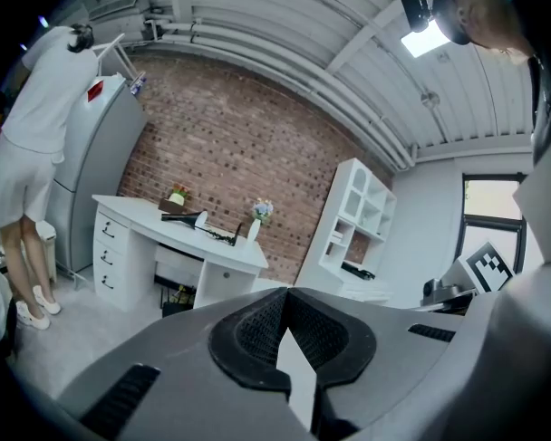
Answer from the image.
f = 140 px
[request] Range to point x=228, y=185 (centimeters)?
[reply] 120.7 cm.
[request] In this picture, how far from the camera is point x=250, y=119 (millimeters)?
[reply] 1176 mm.
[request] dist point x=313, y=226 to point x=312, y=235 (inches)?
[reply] 4.1 in.
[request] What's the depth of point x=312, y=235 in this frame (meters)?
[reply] 1.498 m.
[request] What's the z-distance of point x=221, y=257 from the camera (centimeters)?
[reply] 67.5 cm.
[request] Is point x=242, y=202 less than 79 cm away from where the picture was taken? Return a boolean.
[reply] False
